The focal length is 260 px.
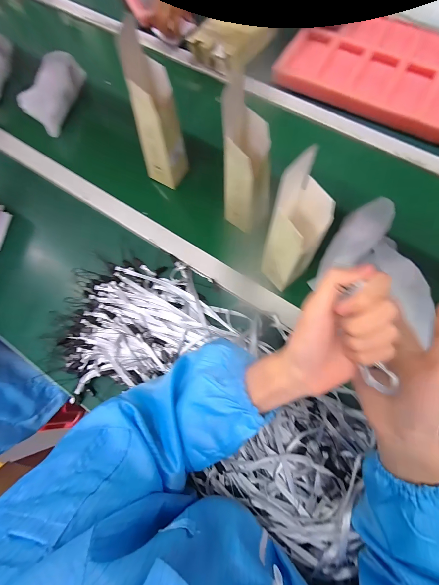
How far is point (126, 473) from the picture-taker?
25.1 centimetres

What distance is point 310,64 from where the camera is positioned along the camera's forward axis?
2.112ft

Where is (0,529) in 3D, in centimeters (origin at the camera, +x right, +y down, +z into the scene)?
(-15.8, 17.2, 18.3)

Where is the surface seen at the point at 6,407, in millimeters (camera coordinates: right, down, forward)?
(-512, 280, 621)

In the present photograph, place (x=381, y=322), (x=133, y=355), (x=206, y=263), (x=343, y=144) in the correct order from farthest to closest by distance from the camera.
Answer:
(x=343, y=144) → (x=206, y=263) → (x=133, y=355) → (x=381, y=322)

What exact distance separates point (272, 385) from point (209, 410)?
86mm

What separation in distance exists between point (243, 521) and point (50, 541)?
0.696 feet

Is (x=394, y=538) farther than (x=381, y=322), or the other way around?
(x=394, y=538)

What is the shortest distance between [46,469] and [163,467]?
0.372ft

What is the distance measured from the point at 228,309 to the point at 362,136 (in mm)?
513

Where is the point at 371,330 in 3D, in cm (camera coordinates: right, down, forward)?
(11.5, 3.0, 19.4)

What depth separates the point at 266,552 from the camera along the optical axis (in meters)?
0.287

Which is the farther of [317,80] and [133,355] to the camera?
[317,80]

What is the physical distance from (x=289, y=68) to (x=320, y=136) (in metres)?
0.215

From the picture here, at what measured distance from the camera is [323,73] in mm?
633

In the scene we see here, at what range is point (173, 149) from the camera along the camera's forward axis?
19.55 inches

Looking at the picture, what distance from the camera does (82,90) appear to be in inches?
27.73

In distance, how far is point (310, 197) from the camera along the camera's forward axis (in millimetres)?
344

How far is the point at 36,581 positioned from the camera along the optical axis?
147 millimetres

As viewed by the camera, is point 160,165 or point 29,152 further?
point 29,152

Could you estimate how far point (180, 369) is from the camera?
34.3cm

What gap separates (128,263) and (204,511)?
1.333 ft

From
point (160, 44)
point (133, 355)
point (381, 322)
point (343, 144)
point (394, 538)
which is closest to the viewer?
point (381, 322)
